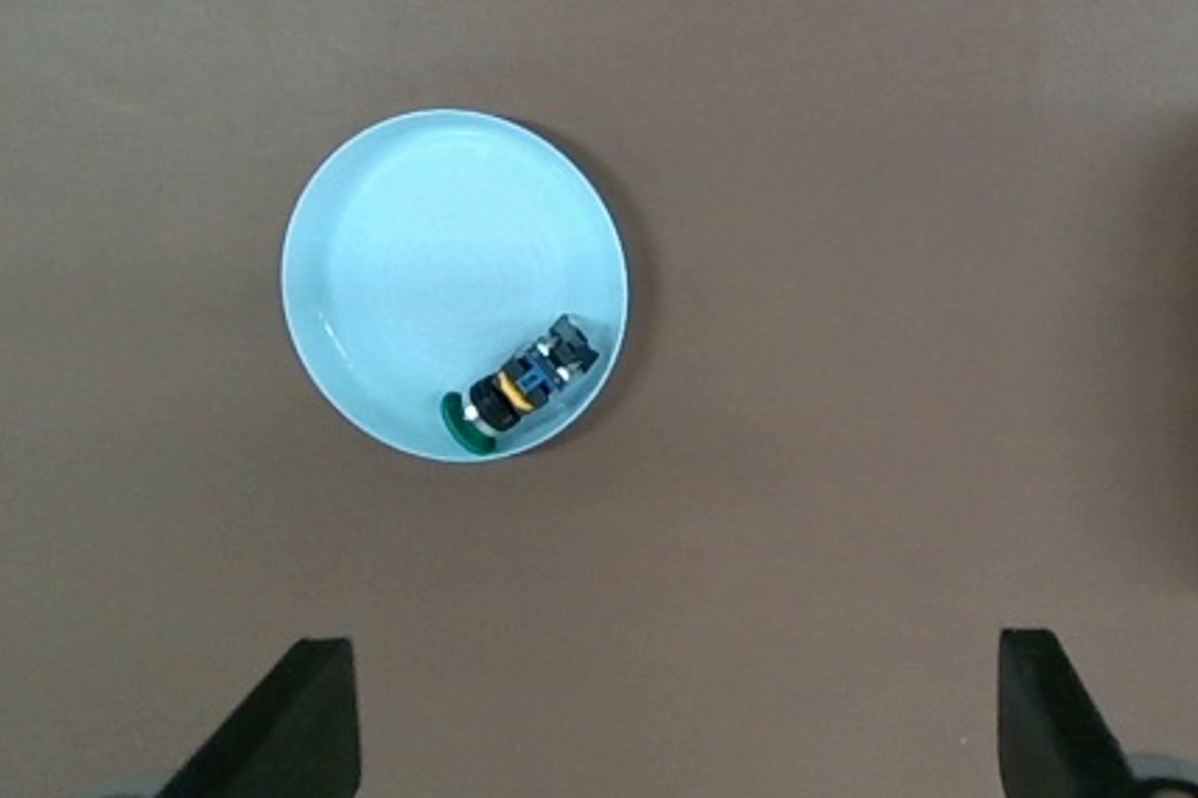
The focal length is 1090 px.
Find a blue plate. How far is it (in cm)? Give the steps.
Position in the image: (449, 231)
Edge pixels: (454, 110), (454, 460)
Size in the image = 460 - 110 = 350 px
True size ≈ 18.4 cm
Distance from the camera = focal length × true size / size in the image = 1090 × 18.4 / 350 = 57.3 cm
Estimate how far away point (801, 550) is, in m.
0.579
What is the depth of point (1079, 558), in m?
0.566
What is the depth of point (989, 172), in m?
0.545
